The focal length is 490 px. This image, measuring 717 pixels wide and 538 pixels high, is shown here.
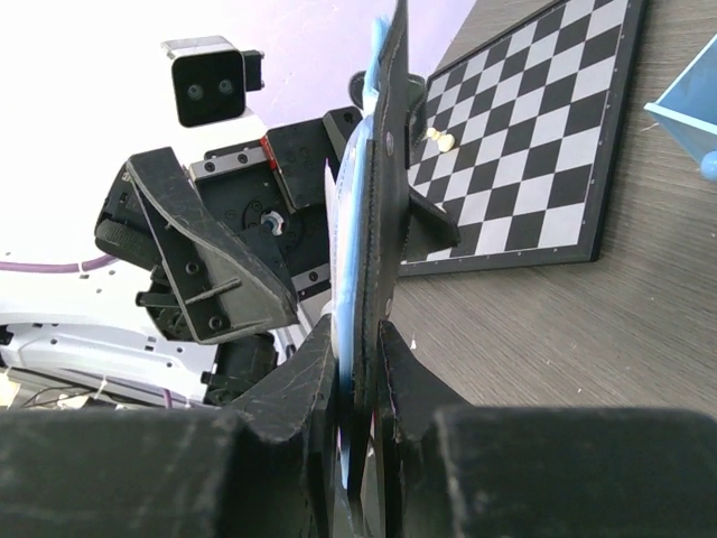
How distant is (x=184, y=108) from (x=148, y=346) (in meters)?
0.303

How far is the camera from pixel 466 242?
467 mm

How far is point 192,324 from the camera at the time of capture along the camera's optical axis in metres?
0.241

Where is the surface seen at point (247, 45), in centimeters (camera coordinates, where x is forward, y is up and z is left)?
(70.0, 32.3, 16.1)

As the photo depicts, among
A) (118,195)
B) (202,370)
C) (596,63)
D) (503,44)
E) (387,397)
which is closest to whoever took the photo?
(387,397)

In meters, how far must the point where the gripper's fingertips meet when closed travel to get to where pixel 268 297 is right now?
0.060

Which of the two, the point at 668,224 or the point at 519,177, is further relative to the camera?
the point at 519,177

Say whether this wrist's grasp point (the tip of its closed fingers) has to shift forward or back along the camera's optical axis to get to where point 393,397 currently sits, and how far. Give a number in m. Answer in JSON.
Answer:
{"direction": "back", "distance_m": 0.065}

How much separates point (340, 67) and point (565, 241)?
1.686 feet

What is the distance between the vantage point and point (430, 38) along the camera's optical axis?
76.3cm

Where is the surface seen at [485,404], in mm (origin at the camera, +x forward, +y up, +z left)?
(394, -111, -104)

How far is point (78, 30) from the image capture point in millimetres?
635

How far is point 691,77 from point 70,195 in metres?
0.746

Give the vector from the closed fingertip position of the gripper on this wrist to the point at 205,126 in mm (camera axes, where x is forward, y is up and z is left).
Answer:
(137, 102, 90)

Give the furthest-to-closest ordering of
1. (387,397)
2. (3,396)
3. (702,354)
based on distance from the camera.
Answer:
(3,396), (702,354), (387,397)

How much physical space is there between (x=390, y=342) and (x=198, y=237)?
132 millimetres

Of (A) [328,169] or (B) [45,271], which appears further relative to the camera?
(B) [45,271]

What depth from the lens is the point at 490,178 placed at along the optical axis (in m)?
0.477

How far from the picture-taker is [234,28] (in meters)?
0.687

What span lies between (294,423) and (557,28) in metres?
0.543

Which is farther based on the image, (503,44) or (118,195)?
(503,44)

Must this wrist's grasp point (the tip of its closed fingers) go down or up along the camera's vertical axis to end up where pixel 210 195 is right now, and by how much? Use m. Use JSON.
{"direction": "up", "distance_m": 0.059}

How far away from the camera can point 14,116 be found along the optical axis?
0.648 metres

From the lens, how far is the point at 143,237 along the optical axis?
1.063 feet

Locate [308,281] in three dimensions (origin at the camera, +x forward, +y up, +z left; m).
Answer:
(0.286, -0.008, 0.029)

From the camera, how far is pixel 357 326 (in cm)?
11.3

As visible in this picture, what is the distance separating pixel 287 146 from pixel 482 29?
0.504 m
